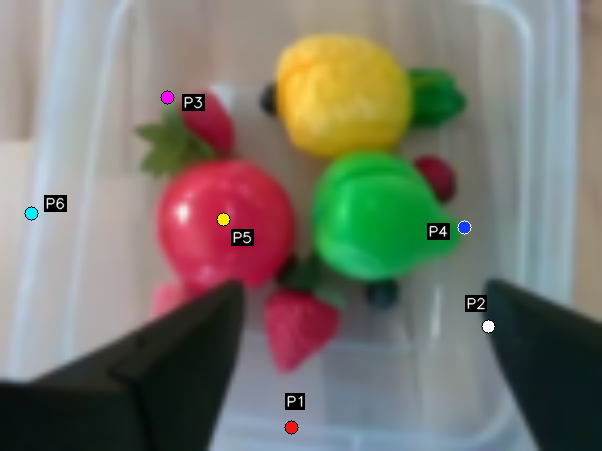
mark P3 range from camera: 8.4 in
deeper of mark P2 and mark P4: mark P4
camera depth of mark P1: 7.3 in
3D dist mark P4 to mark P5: 4.3 in
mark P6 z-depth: 8.5 in
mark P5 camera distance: 6.0 in
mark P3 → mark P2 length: 7.3 in
